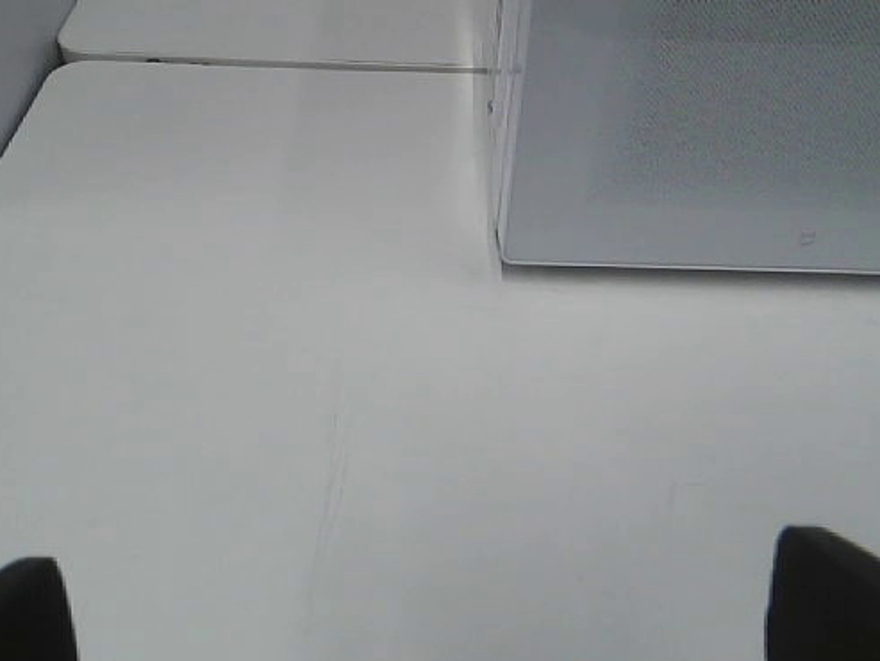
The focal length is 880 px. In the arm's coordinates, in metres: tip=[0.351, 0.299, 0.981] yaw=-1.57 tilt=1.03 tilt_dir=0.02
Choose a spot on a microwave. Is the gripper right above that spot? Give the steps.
Microwave: at (764, 134)
Spot straight below the gripper: below the picture
Offset right in the picture: about 0.179 m
Offset up in the picture: about 0.349 m
Picture right, in the arm's axes = (cos(yaw), sin(yaw)) = (cos(-1.57), sin(-1.57)) = (0.001, -1.000)
Picture up, in the arm's axes = (-sin(yaw), cos(yaw)) = (1.000, 0.001)
Move = offset right * picture right + offset up * picture up = 0.179 * (0.001, -1.000) + 0.349 * (1.000, 0.001) = (0.349, -0.179) m
New position = tip + move = (0.351, 0.299) + (0.349, -0.179) = (0.700, 0.120) m
Length of the move = sqrt(0.349^2 + (-0.179)^2) = 0.392 m
Lined up (within 0.02 m)? 0.392 >= 0.02, so no
